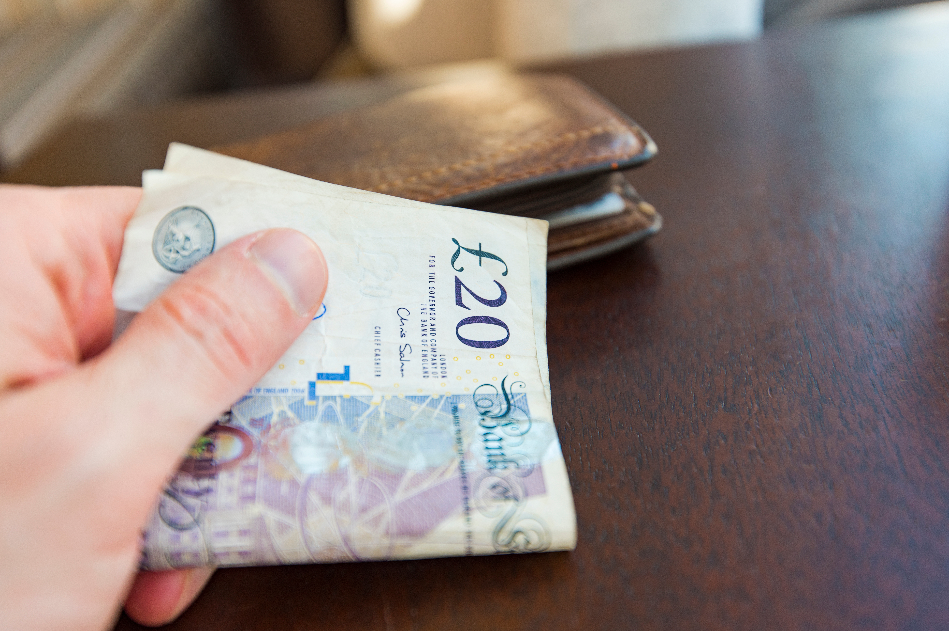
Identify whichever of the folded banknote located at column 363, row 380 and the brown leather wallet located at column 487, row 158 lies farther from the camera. brown leather wallet
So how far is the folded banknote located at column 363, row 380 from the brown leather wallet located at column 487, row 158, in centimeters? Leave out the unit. 6.3
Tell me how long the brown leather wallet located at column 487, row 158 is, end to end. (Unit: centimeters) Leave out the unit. 10.6
